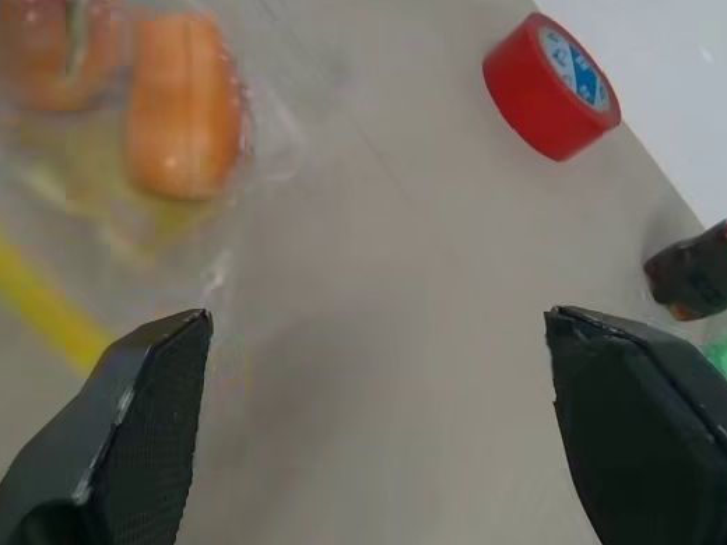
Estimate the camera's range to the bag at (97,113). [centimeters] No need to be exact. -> 20
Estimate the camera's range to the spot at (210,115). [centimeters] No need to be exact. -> 20
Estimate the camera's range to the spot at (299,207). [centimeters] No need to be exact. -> 25
